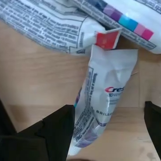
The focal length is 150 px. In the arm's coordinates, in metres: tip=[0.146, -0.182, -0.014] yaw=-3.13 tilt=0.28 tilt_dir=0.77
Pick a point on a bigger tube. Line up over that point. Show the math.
Bigger tube: pixel (148, 22)
Spot straight below the gripper: (109, 107)
Gap right in the picture ~ 0.016 m
Gap up in the picture ~ 0.063 m
Picture right, in the arm's axes = (cos(yaw), sin(yaw)) = (cos(-3.13), sin(-3.13)) = (-1.000, -0.012)
Picture up, in the arm's axes = (-sin(yaw), cos(yaw)) = (0.012, -1.000)
Move = gap right * picture right + gap up * picture up = 0.016 * (-1.000, -0.012) + 0.063 * (0.012, -1.000) = (-0.015, -0.063) m
New position = tip + move = (0.146, -0.182) + (-0.015, -0.063) = (0.131, -0.245) m
Distance to move = sqrt((-0.015)**2 + (-0.063)**2) = 0.065 m
Already lined up (within 0.02 m)? 0.065 >= 0.02, so no
